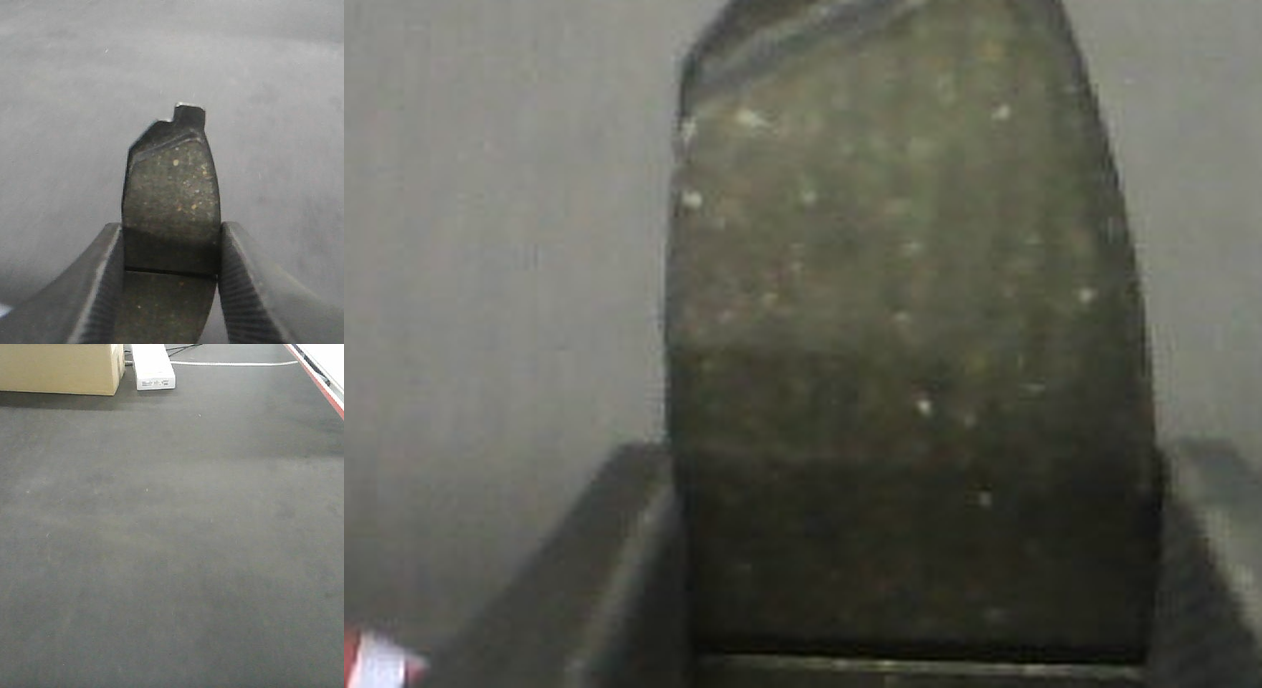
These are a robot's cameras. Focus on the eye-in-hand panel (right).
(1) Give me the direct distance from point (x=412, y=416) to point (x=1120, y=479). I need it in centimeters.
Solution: Somewhere around 24.5 cm.
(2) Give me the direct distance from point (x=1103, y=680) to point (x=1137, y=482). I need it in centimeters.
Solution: Somewhere around 1.4 cm.
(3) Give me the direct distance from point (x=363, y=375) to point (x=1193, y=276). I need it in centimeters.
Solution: Somewhere around 17.1 cm.
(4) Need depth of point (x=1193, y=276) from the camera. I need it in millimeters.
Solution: 344 mm or so.
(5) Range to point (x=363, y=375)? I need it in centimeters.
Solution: 34.1 cm.
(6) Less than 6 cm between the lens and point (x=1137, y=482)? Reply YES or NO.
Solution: NO.
